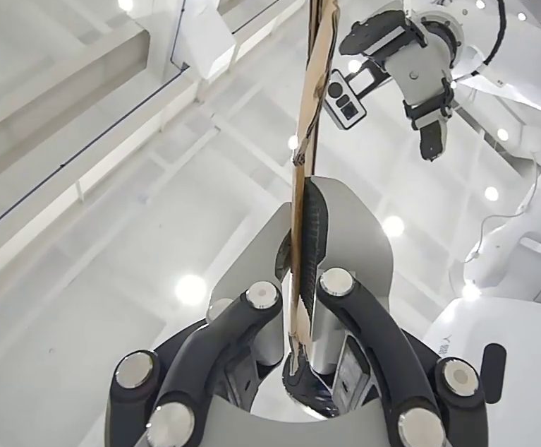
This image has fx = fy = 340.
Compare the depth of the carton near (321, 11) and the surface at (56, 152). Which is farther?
I'd go with the surface at (56, 152).
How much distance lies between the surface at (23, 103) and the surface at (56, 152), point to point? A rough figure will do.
Roughly 0.4 m.
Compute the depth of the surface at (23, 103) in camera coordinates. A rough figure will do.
2.7 m from the camera.
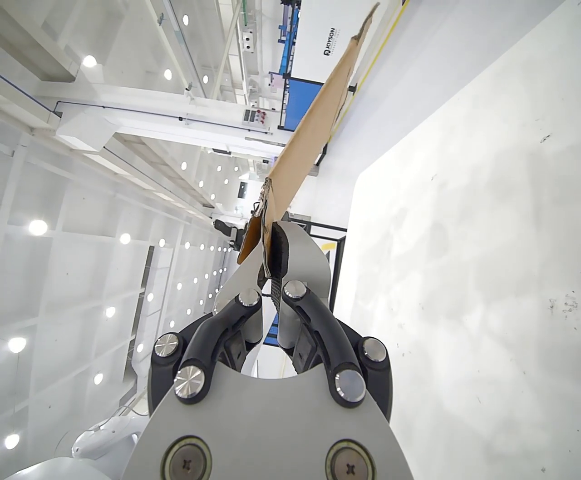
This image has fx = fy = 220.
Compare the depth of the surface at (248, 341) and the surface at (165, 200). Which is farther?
I'd go with the surface at (165, 200).
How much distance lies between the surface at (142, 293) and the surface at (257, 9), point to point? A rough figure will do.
Roughly 5.5 m.
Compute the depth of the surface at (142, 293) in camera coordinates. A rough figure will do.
4.3 m from the camera.
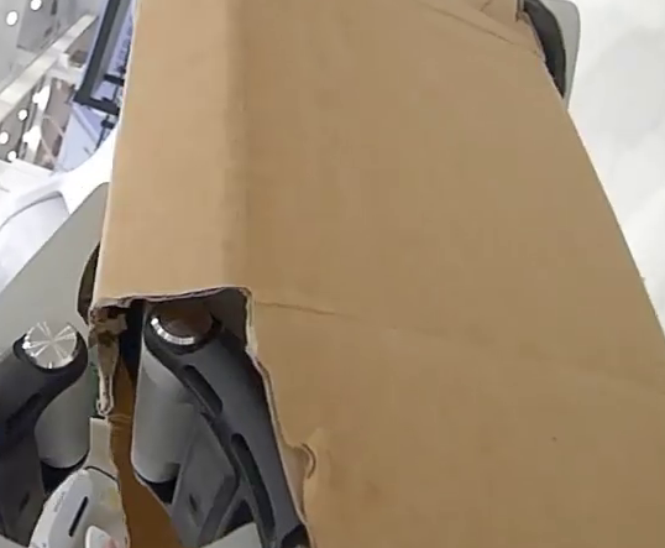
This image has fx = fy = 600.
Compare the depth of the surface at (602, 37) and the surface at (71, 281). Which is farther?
I'd go with the surface at (602, 37).
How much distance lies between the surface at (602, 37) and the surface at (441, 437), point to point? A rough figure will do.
Roughly 0.4 m.
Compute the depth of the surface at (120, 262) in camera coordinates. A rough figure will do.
0.1 m from the camera.
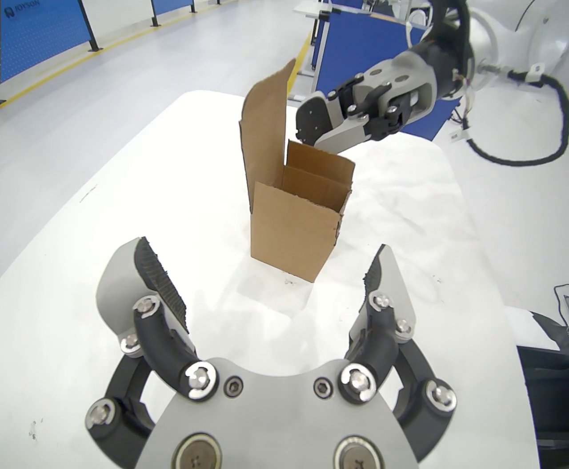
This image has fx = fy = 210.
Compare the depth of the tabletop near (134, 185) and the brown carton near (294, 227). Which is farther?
I'd go with the tabletop.
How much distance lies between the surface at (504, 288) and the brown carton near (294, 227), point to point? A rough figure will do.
Roughly 1.6 m.
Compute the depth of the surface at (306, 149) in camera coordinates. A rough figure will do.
0.2 m from the camera.
